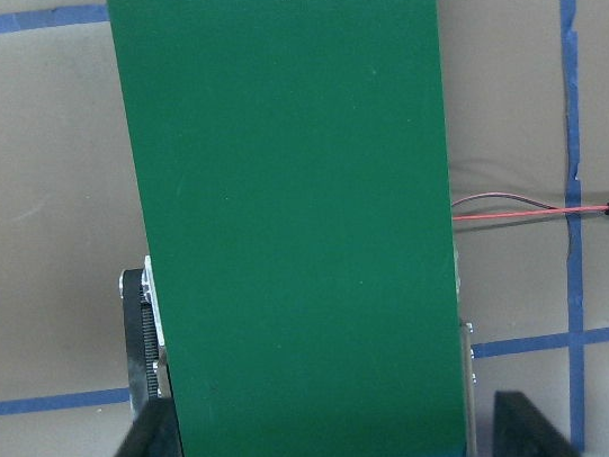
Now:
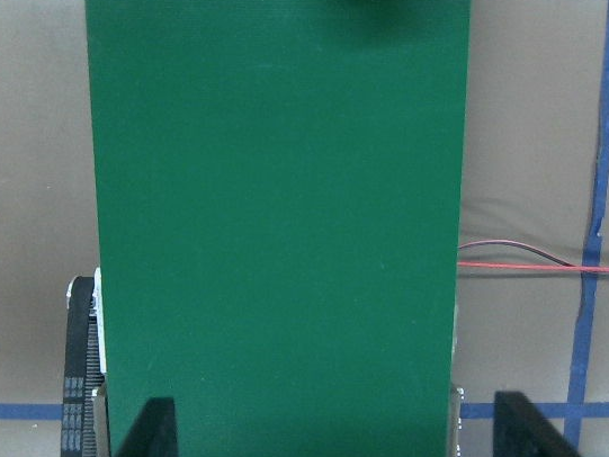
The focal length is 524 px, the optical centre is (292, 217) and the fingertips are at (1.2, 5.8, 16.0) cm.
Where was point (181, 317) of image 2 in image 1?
[223, 293]
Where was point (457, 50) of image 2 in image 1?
[427, 33]
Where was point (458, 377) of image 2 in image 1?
[466, 314]
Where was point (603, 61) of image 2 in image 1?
[561, 24]
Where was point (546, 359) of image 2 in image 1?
[544, 295]
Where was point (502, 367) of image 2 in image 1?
[506, 306]
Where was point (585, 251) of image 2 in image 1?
[567, 194]
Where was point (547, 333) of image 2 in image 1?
[543, 272]
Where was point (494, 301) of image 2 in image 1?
[491, 248]
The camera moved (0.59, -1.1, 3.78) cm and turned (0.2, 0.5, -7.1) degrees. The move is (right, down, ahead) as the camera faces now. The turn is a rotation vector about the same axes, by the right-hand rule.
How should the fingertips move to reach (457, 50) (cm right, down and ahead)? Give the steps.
In image 1: (427, 33)
Lens distortion: small, but the parallax is too slight for a reliable depth
Depth ≈ 20.5 cm
Right of the camera = (x − centre x) × depth ÷ focal length = (457 − 292) × 20.5 ÷ 524 = 6.5 cm
Down from the camera = (y − centre y) × depth ÷ focal length = (50 − 217) × 20.5 ÷ 524 = -6.5 cm
From the fingertips = (right, down, depth) − fingertips = (6.5, -6.5, 20.5) − (1.2, 5.8, 16.0) = (5.3, -12.3, 4.5) cm
Is that point where the fingertips would close? no
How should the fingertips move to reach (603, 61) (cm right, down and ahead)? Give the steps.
In image 1: (561, 24)
Lens distortion: small
Without the rotation = (561, 24) rotated by (-0.2, -0.5, 7.1) degrees = (576, 61)
Disparity in x = 576 − 603 = -27 px
Pixels from centre = 576 − 292 = 284 px
Depth = (focal length × move right − pixels from centre × move ahead) ÷ disparity = (524 × 0.59 − 284 × 3.78) ÷ (-27) = (309.16 − 1073.52) ÷ (-27) = -764.36 ÷ (-27) = 28.3 cm
Right of the camera = (x − centre x) × depth ÷ focal length = (603 − 292) × 28.3 ÷ 524 = 16.8 cm
Down from the camera = (y − centre y) × depth ÷ focal length = (61 − 217) × 28.3 ÷ 524 = -8.4 cm
From the fingertips = (right, down, depth) − fingertips = (16.8, -8.4, 28.3) − (1.2, 5.8, 16.0) = (15.6, -14.2, 12.3) cm
Is that point where the fingertips would close? no
